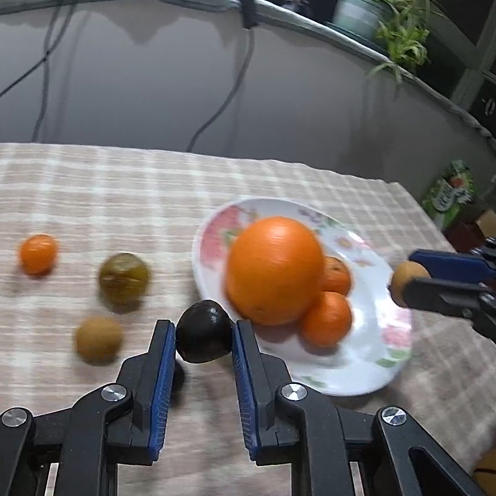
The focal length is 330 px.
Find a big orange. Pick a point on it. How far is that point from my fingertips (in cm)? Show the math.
Where the fingertips would meet: at (203, 331), depth ~ 13.1 cm
Big orange: at (274, 272), depth ~ 18.1 cm
Ahead = object depth - fingertip depth = 18.1 - 13.1 = 5.0 cm
Right of the fingertips ~ 3.9 cm
Down from the fingertips ~ -1.9 cm
Distance = sqrt(ahead**2 + right**2 + down**2) = sqrt(5.0**2 + 3.9**2 + (-1.9)**2) = 6.6 cm
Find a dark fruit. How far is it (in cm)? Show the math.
Location: (202, 338)
Edges: (204, 300), (204, 362)
Size in the image = 362 - 300 = 62 px
Real size ~ 2.4 cm
Depth = focal length * real size / size in the image = 330 * 2.4 / 62 = 12.8 cm
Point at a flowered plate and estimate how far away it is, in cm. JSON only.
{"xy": [372, 354], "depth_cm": 20.2}
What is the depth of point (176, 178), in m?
0.322
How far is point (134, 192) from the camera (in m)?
0.289
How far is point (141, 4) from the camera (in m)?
0.347
